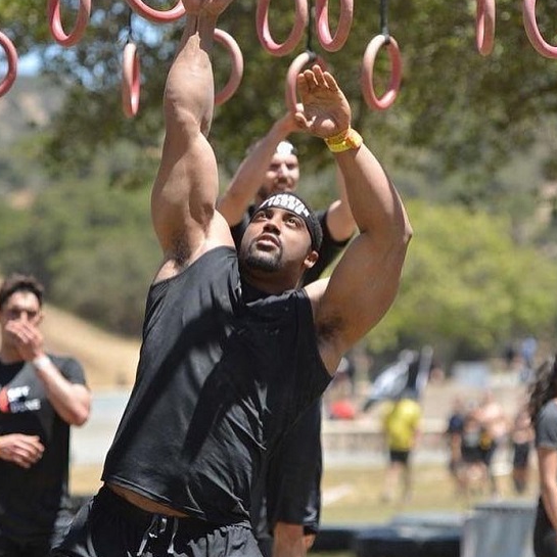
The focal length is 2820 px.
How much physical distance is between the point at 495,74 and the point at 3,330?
1014 centimetres

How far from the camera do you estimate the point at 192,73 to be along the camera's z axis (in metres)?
9.16

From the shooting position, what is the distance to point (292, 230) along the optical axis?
8835mm

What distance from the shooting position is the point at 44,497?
12573 millimetres

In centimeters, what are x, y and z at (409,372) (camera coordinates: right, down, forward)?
(319, 229, 6878)

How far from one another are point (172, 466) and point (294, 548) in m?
4.66

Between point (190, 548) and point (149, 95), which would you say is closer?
point (190, 548)

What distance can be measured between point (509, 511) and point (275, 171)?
6203 mm

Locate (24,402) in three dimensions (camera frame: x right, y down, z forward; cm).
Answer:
(-114, 56, 1266)

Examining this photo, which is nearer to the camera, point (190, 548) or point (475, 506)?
point (190, 548)

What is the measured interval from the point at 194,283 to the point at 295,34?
96.8 inches

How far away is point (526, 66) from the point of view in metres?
21.1

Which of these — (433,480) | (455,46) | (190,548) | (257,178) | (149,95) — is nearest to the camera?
(190,548)

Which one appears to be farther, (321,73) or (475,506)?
(475,506)

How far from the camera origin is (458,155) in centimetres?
2785

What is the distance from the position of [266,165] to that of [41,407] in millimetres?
1483

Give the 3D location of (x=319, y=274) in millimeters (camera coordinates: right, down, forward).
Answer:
(191, -19, 13175)

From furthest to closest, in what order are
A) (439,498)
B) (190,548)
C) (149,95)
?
1. (439,498)
2. (149,95)
3. (190,548)

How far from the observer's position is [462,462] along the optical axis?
47714 millimetres

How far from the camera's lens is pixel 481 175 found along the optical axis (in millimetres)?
28879

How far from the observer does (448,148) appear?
27.8 meters

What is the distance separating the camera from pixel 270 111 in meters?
23.2

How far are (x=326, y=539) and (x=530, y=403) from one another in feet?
46.8
